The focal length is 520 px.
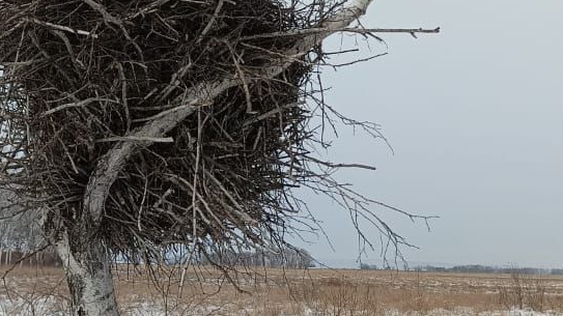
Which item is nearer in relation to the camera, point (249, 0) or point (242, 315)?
point (249, 0)

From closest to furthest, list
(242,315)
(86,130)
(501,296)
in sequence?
1. (86,130)
2. (242,315)
3. (501,296)

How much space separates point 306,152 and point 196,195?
78cm

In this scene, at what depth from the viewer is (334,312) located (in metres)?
11.3

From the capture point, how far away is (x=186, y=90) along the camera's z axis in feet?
7.72

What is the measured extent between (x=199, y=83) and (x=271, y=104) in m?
0.42

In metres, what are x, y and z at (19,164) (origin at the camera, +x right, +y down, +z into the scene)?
(-1.24, 0.01, 2.29)

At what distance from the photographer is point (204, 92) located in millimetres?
2306

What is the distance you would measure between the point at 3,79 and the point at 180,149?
0.87m

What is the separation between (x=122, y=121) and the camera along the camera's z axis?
7.88ft

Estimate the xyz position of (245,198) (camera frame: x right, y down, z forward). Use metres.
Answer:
(-0.20, 0.21, 2.73)

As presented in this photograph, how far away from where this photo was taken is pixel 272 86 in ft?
8.48

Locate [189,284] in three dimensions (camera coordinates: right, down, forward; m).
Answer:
(-0.56, 0.76, 3.10)

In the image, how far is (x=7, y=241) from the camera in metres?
3.31

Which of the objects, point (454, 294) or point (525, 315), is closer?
point (525, 315)

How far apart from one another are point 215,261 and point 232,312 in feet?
38.3

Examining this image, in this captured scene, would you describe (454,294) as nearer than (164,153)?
No

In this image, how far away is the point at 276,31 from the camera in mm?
2588

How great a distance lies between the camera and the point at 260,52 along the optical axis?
2479 mm

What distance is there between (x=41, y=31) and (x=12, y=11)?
0.47ft

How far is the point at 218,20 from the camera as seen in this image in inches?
94.0

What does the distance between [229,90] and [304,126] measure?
534 millimetres

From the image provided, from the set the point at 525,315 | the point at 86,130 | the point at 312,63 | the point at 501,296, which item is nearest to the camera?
the point at 86,130
